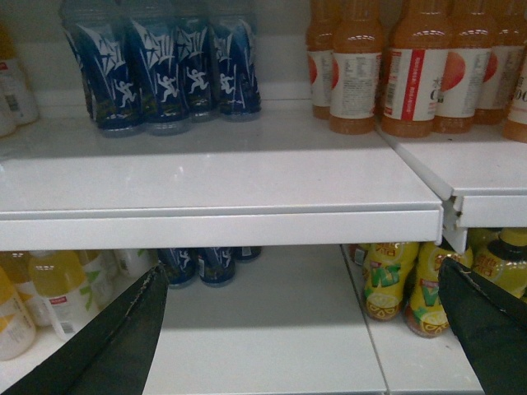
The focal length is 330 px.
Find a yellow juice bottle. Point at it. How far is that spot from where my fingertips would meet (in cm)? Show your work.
Where the fingertips would meet: pixel (299, 280), depth ≈ 10.0 cm
Yellow juice bottle: pixel (357, 39), depth ≈ 40.1 cm
Ahead = object depth − fingertip depth = 40.1 − 10.0 = 30.1 cm
Right of the fingertips ≈ 9.7 cm
Down from the fingertips ≈ -22.6 cm
Total distance = √(ahead² + right² + down²) = √(30.1² + 9.7² + (-22.6)²) = 38.9 cm
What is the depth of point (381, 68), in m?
0.46
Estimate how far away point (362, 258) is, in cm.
63.7
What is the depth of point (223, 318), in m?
0.57
